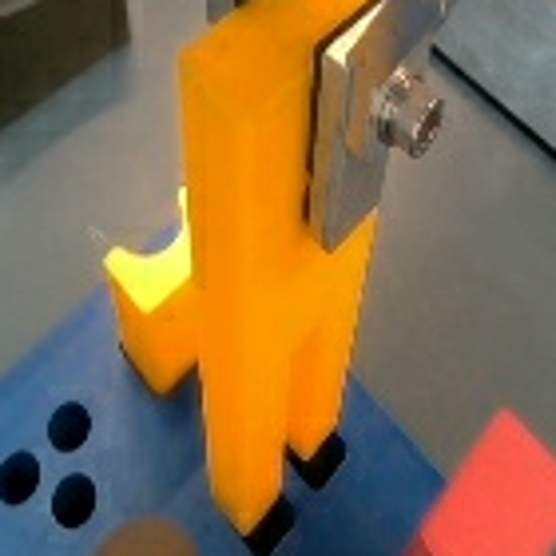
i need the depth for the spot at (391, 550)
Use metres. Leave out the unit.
0.258
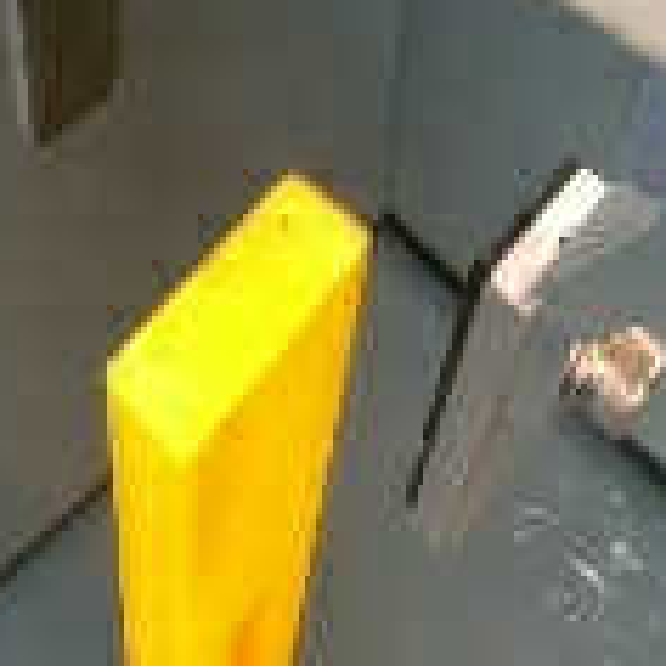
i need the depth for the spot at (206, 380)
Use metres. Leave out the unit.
0.150
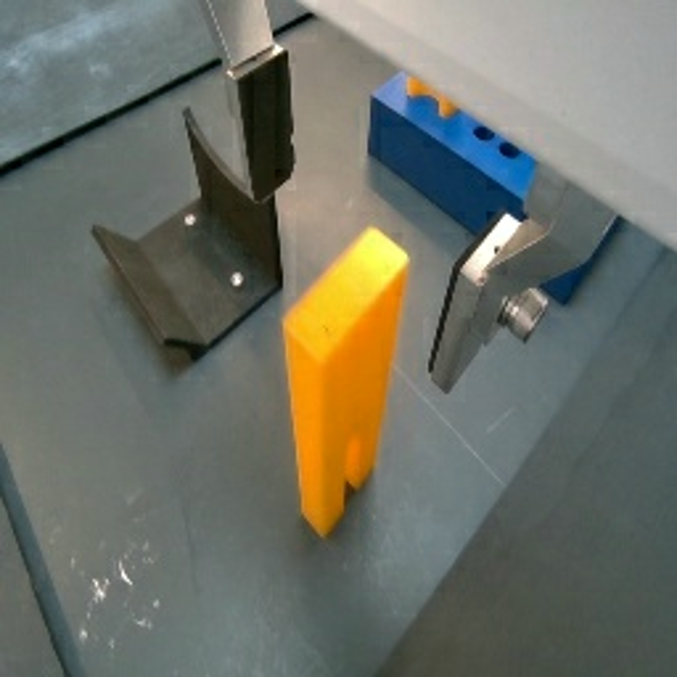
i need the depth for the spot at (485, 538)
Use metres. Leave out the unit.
0.248
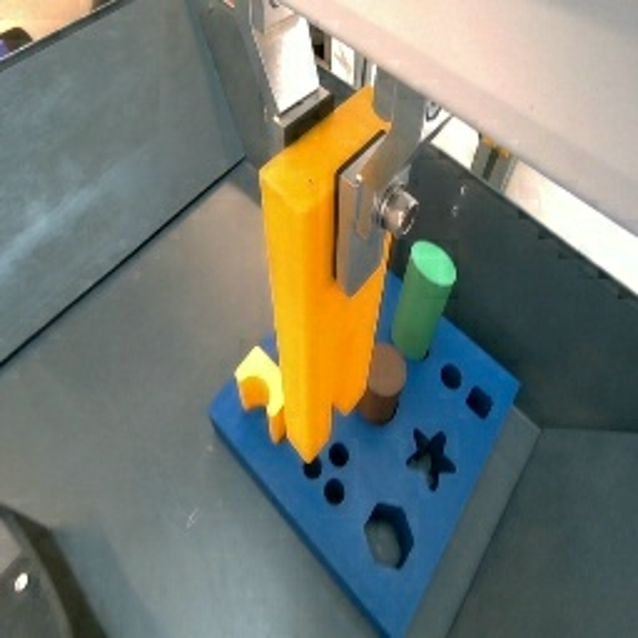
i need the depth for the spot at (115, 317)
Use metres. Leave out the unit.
0.484
